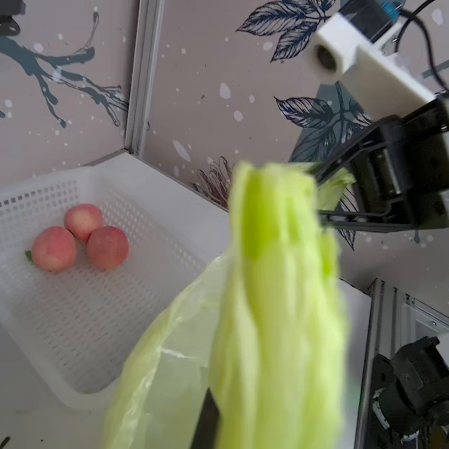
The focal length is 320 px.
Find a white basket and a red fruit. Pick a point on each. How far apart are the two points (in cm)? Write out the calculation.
White basket: pixel (76, 318), depth ≈ 48.1 cm
Red fruit: pixel (108, 244), depth ≈ 52.8 cm
Offset in the image plane ≈ 10.5 cm
Depth offset = 52.8 - 48.1 = 4.7 cm
Total distance = √(offset in the image plane² + depth offset²) = √(10.5² + 4.7²) = 11.5 cm
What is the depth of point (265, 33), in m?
0.667
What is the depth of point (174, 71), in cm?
79.8
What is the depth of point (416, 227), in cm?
19.2
